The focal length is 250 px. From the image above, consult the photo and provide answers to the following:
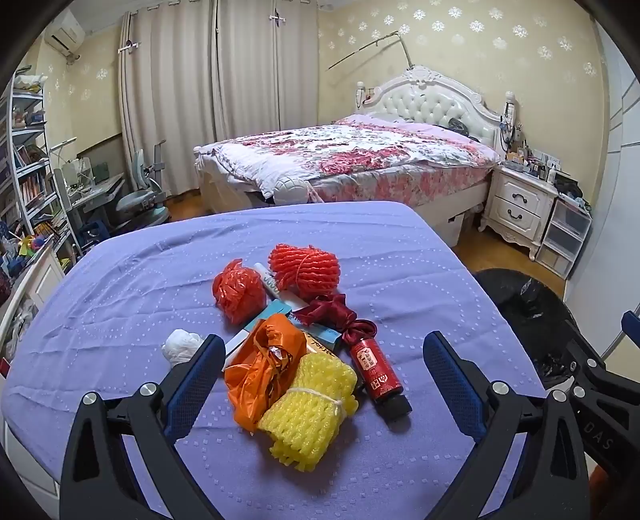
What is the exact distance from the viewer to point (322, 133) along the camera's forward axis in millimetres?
1523

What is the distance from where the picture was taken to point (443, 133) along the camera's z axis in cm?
150.0

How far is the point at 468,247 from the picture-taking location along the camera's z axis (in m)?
1.48

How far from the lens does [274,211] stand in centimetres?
44.8

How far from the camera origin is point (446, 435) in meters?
0.13

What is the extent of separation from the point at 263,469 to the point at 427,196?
1148mm

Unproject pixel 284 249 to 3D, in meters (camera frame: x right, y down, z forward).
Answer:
(-0.040, -0.020, 0.251)

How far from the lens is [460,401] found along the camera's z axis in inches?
2.66

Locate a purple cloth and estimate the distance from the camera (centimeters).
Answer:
(140, 280), 29.5 centimeters

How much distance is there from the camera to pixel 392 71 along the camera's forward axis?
6.581 feet

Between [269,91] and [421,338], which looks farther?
[269,91]

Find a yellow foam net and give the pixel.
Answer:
(308, 412)

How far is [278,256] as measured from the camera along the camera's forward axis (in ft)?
0.82

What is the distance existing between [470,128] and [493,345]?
7.345 ft

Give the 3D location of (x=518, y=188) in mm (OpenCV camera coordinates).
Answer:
(1369, -563, 1248)

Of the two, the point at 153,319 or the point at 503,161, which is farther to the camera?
the point at 503,161

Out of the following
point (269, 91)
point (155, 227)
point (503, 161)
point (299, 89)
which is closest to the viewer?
point (155, 227)

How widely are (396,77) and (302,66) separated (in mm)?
1233

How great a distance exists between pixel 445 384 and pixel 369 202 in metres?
0.43
